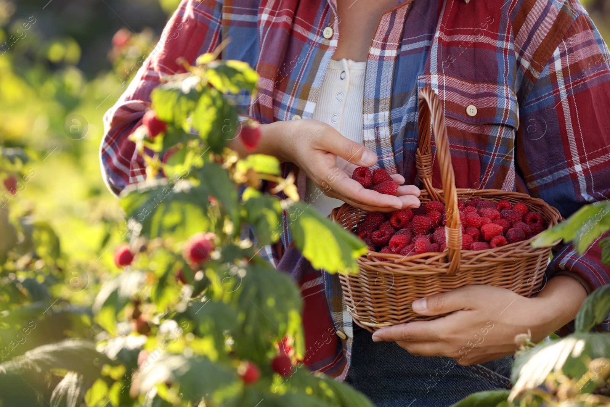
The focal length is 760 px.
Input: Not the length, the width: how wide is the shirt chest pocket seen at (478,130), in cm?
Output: Approximately 11.7 cm
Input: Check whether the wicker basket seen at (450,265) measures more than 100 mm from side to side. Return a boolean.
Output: True
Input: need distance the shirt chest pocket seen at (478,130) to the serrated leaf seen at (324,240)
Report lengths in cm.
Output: Approximately 45.1 cm
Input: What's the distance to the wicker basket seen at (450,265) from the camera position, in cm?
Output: Approximately 81.7 cm
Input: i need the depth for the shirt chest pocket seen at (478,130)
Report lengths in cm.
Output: Approximately 99.2 cm
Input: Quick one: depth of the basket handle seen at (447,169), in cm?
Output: Approximately 81.3 cm
